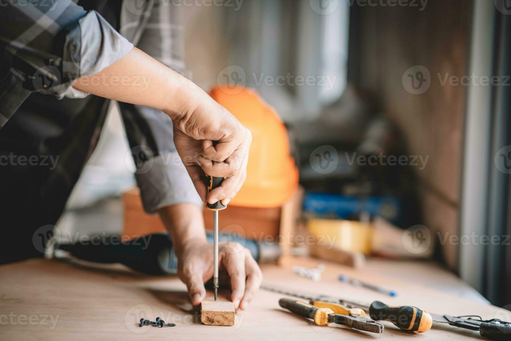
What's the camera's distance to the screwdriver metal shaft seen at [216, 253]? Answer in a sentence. Measured from the camera, the screwdriver metal shaft seen at [216, 253] is 70.7 centimetres away.
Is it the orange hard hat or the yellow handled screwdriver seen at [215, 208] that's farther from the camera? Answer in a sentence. Of the two, the orange hard hat and the yellow handled screwdriver seen at [215, 208], the farther is the orange hard hat.
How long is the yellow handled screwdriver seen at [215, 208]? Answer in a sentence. A ruler laid along the yellow handled screwdriver seen at [215, 208] would read about 18.8 centimetres.
